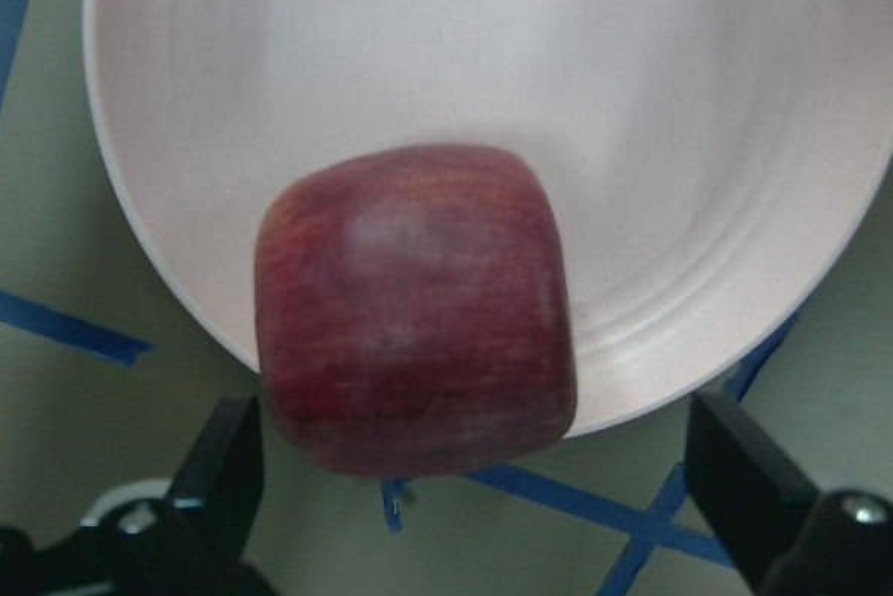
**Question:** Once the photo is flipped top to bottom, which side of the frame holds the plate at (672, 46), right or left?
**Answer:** right

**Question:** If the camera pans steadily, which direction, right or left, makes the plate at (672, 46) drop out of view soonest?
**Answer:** left

